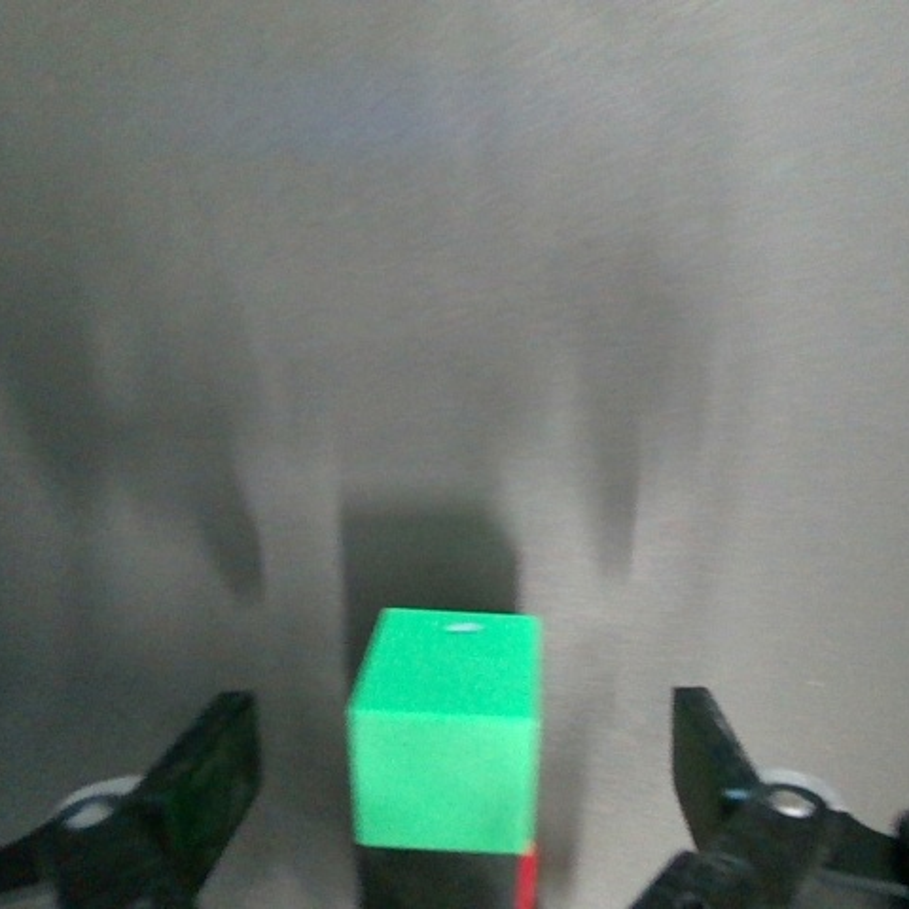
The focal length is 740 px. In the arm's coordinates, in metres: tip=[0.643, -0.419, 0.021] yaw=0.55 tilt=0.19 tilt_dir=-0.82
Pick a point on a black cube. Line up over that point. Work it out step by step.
Black cube: pixel (442, 881)
Going straight down, the gripper lands at: (467, 740)
Error right in the picture ≈ -0.009 m
Error up in the picture ≈ -0.067 m
Picture right, in the arm's axes = (cos(yaw), sin(yaw)) = (cos(0.55), sin(0.55)) = (0.853, 0.523)
Picture up, in the arm's axes = (-sin(yaw), cos(yaw)) = (-0.523, 0.853)
Move = error right × picture right + error up × picture up = -0.009 × (0.853, 0.523) + (-0.067) × (-0.523, 0.853) = (0.027, -0.062) m
Target = tip + move = (0.643, -0.419) + (0.027, -0.062) = (0.670, -0.481) m
Distance to move = √(0.027² + (-0.062)²) = 0.068 m
Already lined up (within 0.02 m)? 0.068 ≥ 0.02, so no
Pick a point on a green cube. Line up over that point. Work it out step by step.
Green cube: pixel (445, 724)
Going straight down, the gripper lands at: (467, 740)
Error right in the picture ≈ -0.003 m
Error up in the picture ≈ 0.018 m
Picture right, in the arm's axes = (cos(yaw), sin(yaw)) = (cos(0.55), sin(0.55)) = (0.853, 0.523)
Picture up, in the arm's axes = (-sin(yaw), cos(yaw)) = (-0.523, 0.853)
Move = error right × picture right + error up × picture up = -0.003 × (0.853, 0.523) + 0.018 × (-0.523, 0.853) = (-0.012, 0.014) m
Target = tip + move = (0.643, -0.419) + (-0.012, 0.014) = (0.631, -0.405) m
Distance to move = √((-0.012)² + 0.014²) = 0.018 m
Already lined up (within 0.02 m)? 0.018 < 0.02, so yes
